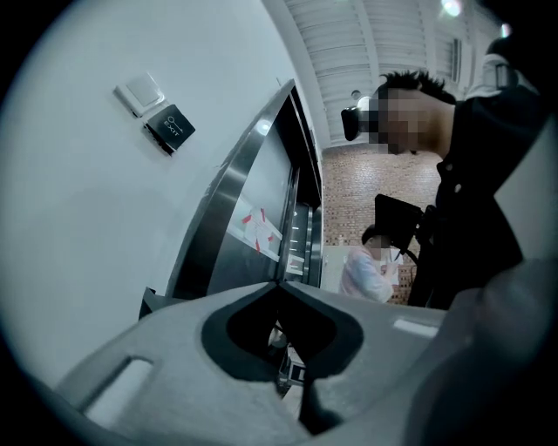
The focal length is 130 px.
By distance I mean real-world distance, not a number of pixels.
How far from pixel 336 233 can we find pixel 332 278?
1.02m

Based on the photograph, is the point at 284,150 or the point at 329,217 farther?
the point at 329,217

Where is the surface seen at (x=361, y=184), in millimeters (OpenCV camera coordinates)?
(2010, -898, 2885)

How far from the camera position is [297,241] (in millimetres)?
1718

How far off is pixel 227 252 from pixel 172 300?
0.43m

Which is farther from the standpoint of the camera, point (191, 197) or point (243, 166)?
point (243, 166)

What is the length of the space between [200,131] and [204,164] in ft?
0.31

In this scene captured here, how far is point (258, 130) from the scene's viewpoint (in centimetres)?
46.0

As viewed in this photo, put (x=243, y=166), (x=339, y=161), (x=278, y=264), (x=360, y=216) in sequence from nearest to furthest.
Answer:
(x=243, y=166) < (x=278, y=264) < (x=360, y=216) < (x=339, y=161)

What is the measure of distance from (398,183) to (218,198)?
380.8 cm

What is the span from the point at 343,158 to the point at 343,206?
71.96 inches

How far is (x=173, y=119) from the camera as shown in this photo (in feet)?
0.65

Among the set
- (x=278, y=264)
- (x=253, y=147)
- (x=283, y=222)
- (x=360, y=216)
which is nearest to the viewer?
(x=253, y=147)

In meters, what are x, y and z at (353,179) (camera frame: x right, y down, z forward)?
(1.883, -1.042, 3.032)

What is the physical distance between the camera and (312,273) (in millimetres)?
1888

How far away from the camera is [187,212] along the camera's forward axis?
257 millimetres

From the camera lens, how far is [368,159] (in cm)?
316.4

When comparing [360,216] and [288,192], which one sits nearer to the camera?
[288,192]

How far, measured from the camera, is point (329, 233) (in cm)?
261.9

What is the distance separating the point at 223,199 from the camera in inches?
12.03

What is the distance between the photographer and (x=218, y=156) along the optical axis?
0.34m

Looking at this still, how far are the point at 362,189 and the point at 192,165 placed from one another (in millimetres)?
3402

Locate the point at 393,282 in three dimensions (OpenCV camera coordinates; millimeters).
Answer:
(1929, 1056, 1696)
